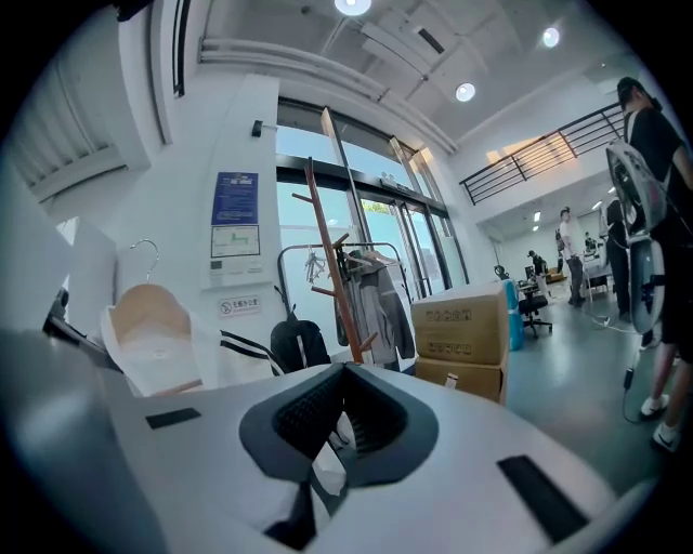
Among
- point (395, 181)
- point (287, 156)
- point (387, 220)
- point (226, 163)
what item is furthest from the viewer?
point (395, 181)

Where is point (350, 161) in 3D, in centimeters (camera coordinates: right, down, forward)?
(5.3, -175.5, 210.5)

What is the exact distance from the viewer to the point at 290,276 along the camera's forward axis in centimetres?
131.6

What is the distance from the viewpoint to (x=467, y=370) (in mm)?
477

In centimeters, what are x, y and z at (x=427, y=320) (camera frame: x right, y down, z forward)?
(34.4, 17.4, 64.7)

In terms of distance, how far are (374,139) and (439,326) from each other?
395.0 centimetres

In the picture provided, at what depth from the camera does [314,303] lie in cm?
137.9

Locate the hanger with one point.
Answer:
[151,315]

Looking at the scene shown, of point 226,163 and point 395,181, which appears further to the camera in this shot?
point 395,181

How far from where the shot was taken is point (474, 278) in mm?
3078

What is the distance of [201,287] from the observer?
2.433ft

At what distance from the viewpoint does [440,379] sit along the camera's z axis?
0.560m

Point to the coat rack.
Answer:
(331, 260)

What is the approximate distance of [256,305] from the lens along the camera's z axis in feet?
2.966

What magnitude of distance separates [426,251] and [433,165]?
2907 mm

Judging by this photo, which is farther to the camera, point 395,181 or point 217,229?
point 395,181

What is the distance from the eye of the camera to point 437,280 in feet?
8.401

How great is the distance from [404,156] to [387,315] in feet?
12.595

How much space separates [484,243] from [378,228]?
3719 mm
